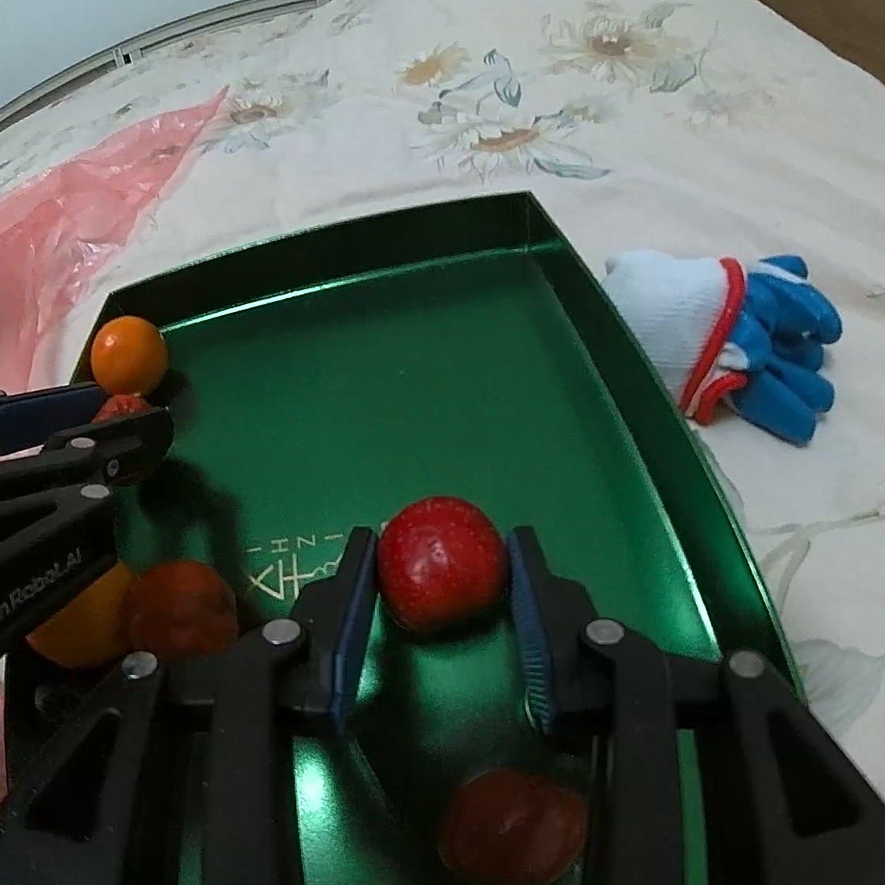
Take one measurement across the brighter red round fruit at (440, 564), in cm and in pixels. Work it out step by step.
True span ≈ 3.0 cm
Edges: (413, 503), (465, 620)
Span in the image = √((465 - 413)² + (620 - 503)²) = 128 px
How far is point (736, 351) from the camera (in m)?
0.147
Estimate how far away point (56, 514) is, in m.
0.071
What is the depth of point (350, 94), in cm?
40.5
